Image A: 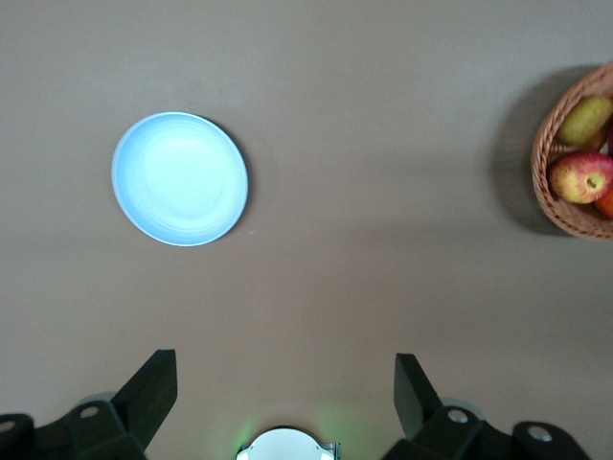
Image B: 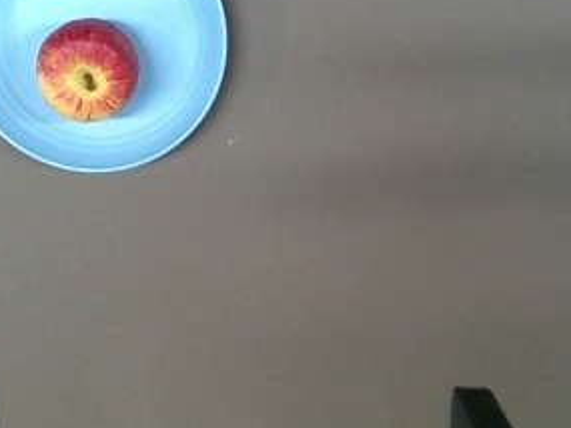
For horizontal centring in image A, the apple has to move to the left.
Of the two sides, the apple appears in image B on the left.
